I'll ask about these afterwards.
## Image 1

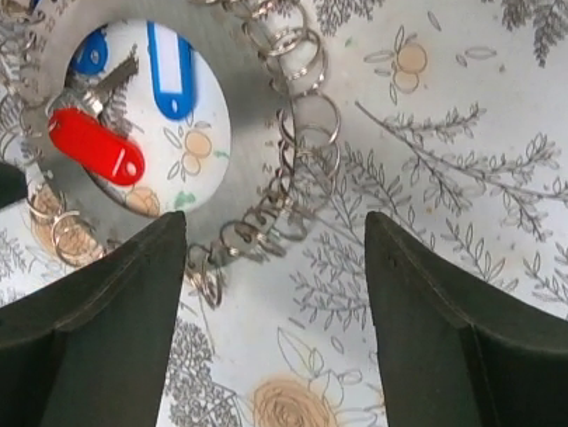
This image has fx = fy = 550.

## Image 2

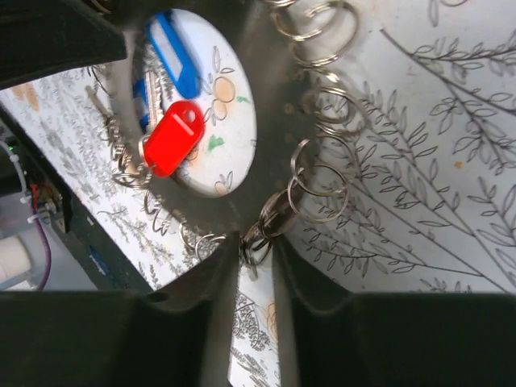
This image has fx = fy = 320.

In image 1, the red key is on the left.
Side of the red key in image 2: left.
